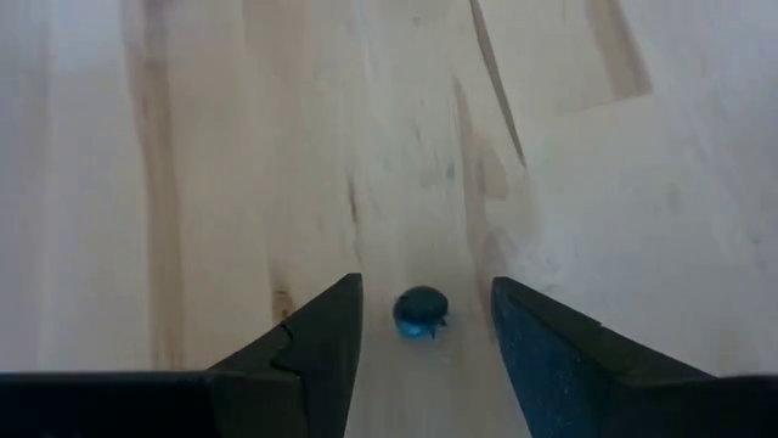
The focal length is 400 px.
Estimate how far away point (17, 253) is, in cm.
14.8
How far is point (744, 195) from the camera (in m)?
0.11
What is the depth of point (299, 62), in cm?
14.6
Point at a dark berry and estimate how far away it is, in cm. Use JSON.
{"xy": [421, 312], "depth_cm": 11.0}
